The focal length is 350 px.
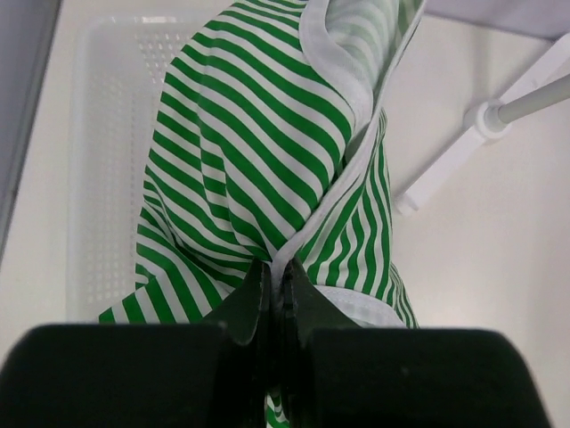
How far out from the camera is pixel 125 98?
41.1 cm

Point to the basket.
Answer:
(102,134)

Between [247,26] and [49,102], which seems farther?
[49,102]

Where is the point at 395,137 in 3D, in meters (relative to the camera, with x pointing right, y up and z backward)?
(0.153, 0.111, -0.482)

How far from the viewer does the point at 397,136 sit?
19.00 inches

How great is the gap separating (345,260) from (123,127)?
1.187ft

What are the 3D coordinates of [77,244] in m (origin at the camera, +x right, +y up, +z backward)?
(-0.201, -0.026, -0.330)

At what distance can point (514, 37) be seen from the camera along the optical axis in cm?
51.2

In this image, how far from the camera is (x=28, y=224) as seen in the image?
1.403ft

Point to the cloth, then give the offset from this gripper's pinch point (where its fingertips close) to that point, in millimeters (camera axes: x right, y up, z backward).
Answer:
(259, 152), offset (-9, 45, 11)

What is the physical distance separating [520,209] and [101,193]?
0.55 m

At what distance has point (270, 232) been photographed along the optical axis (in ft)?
0.43

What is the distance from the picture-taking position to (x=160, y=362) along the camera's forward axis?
37mm

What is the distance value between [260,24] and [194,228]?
0.327 ft

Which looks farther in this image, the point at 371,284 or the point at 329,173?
the point at 371,284

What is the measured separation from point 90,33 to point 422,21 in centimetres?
43.6

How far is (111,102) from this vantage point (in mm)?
385

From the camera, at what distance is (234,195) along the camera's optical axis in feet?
0.45

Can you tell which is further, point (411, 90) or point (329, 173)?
point (411, 90)
